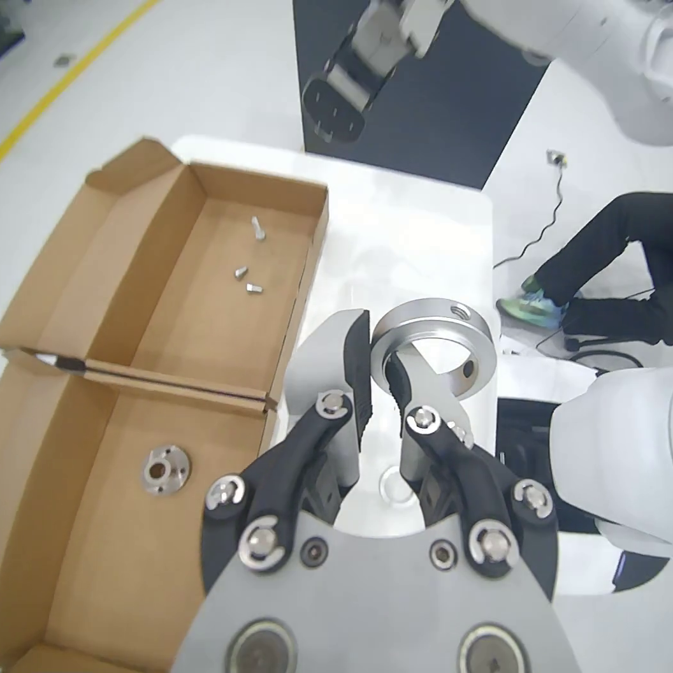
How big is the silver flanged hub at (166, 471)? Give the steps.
Actual size: about 5.5 cm
Endpoints: (166, 446), (166, 494)
Apparent size = 494 - 446 = 48 px
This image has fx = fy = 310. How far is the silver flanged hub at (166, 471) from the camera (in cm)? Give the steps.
Distance = focal length * actual size / apparent size = 310 * 5.5 / 48 = 35.5 cm
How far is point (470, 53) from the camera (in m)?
0.812
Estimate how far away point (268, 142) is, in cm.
150.5
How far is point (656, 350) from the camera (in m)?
1.316
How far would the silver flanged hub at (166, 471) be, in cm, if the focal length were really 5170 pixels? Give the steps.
Distance = focal length * actual size / apparent size = 5170 * 5.5 / 48 = 592.4 cm
